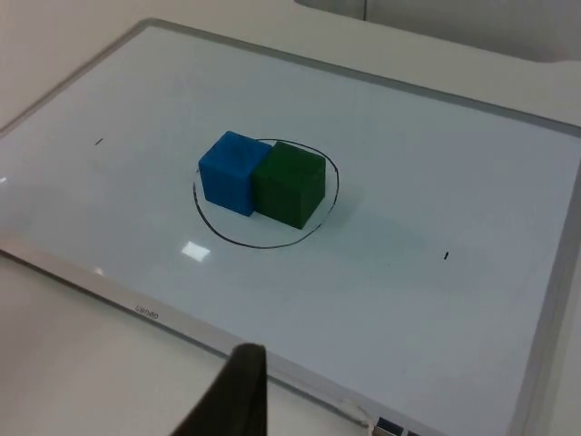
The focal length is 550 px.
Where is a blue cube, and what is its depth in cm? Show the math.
Location: (229, 163)
Edge pixels: (219, 205), (243, 136)
Size in pixels = √((243 - 219)² + (205 - 136)²) = 73 px
Actual size ≈ 6.8 cm
Distance = focal length × actual size / size in pixels = 550 × 6.8 / 73 = 51.2 cm
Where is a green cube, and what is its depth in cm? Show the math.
Location: (289, 176)
Edge pixels: (275, 218), (302, 149)
Size in pixels = √((302 - 275)² + (218 - 149)²) = 74 px
Actual size ≈ 6.7 cm
Distance = focal length × actual size / size in pixels = 550 × 6.7 / 74 = 49.8 cm
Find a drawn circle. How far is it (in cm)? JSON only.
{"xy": [206, 220], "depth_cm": 51.5}
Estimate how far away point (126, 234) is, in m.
0.507
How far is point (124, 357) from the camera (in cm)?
42.7
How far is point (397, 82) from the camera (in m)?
0.649
